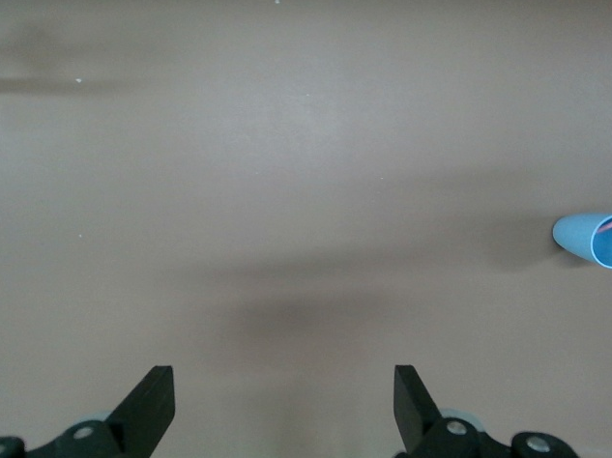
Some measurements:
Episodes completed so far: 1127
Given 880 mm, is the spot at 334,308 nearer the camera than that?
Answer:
Yes.
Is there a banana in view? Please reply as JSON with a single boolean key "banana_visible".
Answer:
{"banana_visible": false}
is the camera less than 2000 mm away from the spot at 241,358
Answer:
Yes.
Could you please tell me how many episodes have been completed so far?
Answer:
1127 episodes
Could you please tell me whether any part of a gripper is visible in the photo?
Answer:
Yes, it is.
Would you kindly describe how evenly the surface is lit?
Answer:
Unevenly, with soft shadows.
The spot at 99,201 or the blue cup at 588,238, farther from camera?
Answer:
Checking the spot at 99,201 against the blue cup at 588,238, the farther from the camera turns out to be the spot at 99,201.
